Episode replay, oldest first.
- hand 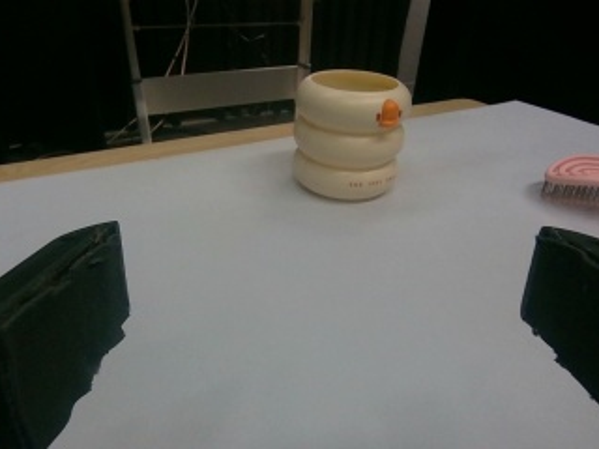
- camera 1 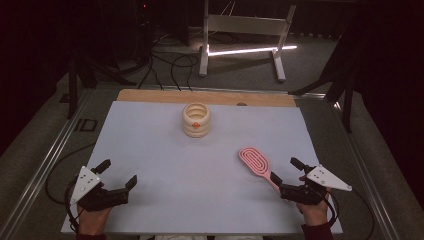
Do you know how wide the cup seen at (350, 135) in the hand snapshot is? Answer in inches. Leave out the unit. 3.8
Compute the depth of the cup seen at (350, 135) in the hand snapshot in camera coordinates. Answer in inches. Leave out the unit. 13.4
